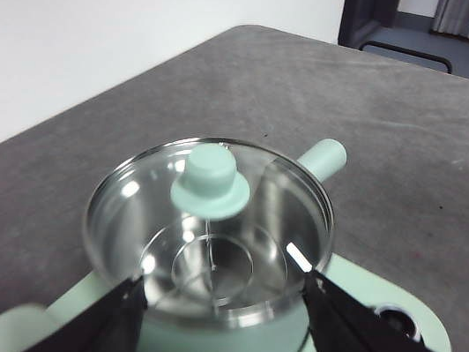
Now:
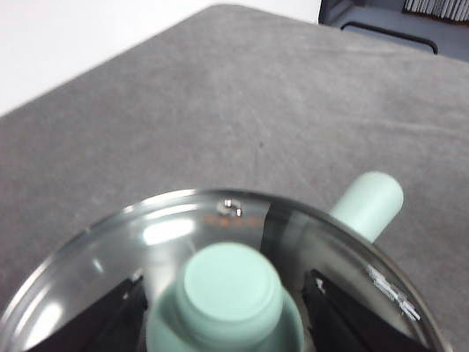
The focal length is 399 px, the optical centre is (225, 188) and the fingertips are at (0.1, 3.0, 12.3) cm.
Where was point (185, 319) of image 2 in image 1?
[188, 174]
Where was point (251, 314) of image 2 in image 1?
[219, 167]
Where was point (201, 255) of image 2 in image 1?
[199, 147]
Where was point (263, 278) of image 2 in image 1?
[227, 158]
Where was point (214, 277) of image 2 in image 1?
[204, 156]
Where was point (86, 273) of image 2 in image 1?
[147, 178]
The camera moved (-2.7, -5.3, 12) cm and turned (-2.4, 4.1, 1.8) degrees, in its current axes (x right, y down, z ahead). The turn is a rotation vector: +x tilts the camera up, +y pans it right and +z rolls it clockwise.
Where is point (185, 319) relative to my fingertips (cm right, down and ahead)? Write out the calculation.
In image 1: (188, 174)
Lens distortion: small
With the camera's turn undone = (188, 174) rotated by (2.4, -4.1, -1.8) degrees = (158, 159)
Parallax in y = 159 - 319 = -160 px
Pixels from centre = 159 - 188 = -29 px
Depth = (focal length * move down - pixels from centre * move ahead) / parallax = (399 * (-5.3) - (-29) * 12) / (-160) = (-2114.7 - (-348)) / (-160) = -1766.7 / (-160) = 11.0 cm
Right of the camera = (x - centre x) * depth / focal length = (185 - 225) * 11.0 / 399 = -1.1 cm
Down from the camera = (y - centre y) * depth / focal length = (319 - 188) * 11.0 / 399 = 3.6 cm
From the fingertips = (right, down, depth) - fingertips = (-1.1, 3.6, 11.0) - (0.1, 3.0, 12.3) = (-1.2, 0.6, -1.3) cm
Between the fingers? yes
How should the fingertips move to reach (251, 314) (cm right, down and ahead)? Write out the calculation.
In image 1: (219, 167)
Lens distortion: small
With the camera's turn undone = (219, 167) rotated by (2.4, -4.1, -1.8) degrees = (189, 151)
Parallax in y = 151 - 314 = -163 px
Pixels from centre = 151 - 188 = -37 px
Depth = (focal length * move down - pixels from centre * move ahead) / parallax = (399 * (-5.3) - (-37) * 12) / (-163) = (-2114.7 - (-444)) / (-163) = -1670.7 / (-163) = 10.2 cm
Right of the camera = (x - centre x) * depth / focal length = (251 - 225) * 10.2 / 399 = 0.7 cm
Down from the camera = (y - centre y) * depth / focal length = (314 - 188) * 10.2 / 399 = 3.2 cm
From the fingertips = (right, down, depth) - fingertips = (0.7, 3.2, 10.2) - (0.1, 3.0, 12.3) = (0.6, 0.2, -2.1) cm
Between the fingers? yes
